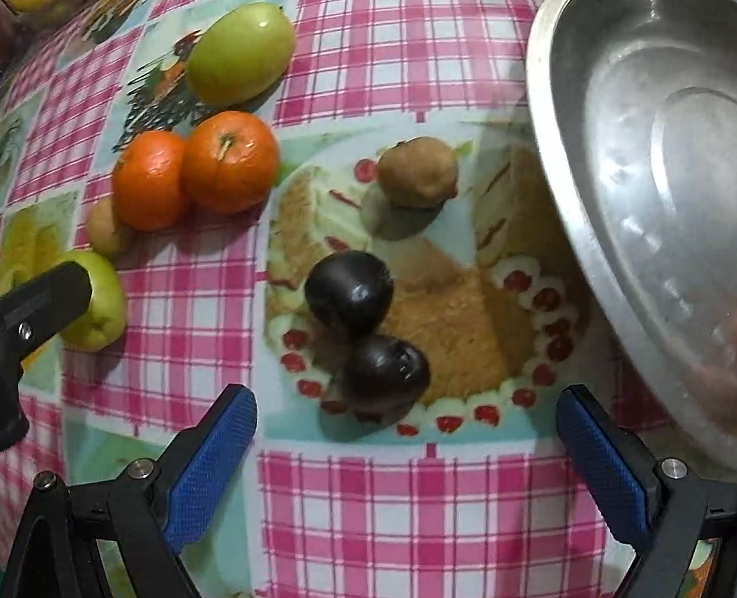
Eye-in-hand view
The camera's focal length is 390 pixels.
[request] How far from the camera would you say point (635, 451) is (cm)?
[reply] Point (635, 451) sits about 7 cm away.
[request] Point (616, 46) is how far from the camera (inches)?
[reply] Looks like 5 in.
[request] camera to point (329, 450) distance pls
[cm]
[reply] Point (329, 450) sits about 12 cm away.
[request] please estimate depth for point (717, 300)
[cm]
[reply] 10 cm or so.
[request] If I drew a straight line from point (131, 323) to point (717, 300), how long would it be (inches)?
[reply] Best guess: 10 in.
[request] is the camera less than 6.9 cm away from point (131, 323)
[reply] no
